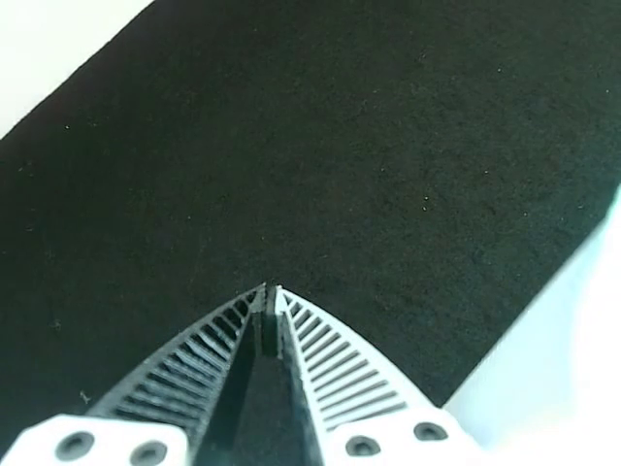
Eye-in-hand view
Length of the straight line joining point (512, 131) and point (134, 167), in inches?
8.1
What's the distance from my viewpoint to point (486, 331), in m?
0.207
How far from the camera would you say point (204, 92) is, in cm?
25.8
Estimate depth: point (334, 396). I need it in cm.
9.0
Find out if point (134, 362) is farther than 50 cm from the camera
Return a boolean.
False
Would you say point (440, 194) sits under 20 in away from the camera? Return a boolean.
True
